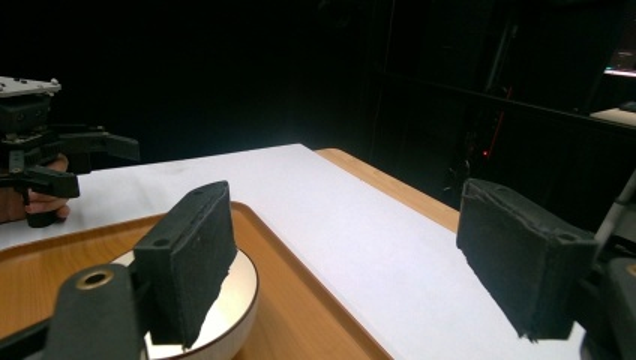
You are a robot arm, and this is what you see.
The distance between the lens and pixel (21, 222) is 0.38 m.
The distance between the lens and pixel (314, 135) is 1.48 m.
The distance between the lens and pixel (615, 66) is 1.23 m.
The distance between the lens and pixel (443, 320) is 0.30 m.
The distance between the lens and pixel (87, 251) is 0.34 m.
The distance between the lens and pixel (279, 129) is 1.37 m.
